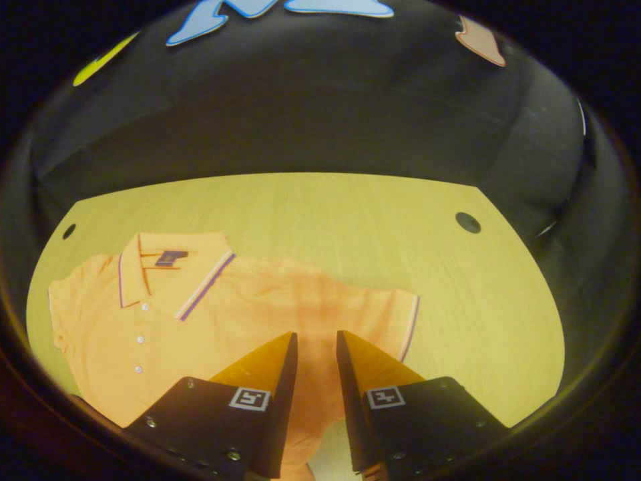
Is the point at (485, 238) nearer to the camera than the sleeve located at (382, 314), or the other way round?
sleeve located at (382, 314)
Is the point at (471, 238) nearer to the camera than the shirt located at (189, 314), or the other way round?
shirt located at (189, 314)
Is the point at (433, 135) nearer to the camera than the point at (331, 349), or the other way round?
point at (331, 349)
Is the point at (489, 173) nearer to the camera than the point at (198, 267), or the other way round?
point at (198, 267)
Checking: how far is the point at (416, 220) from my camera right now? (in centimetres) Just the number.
31.4
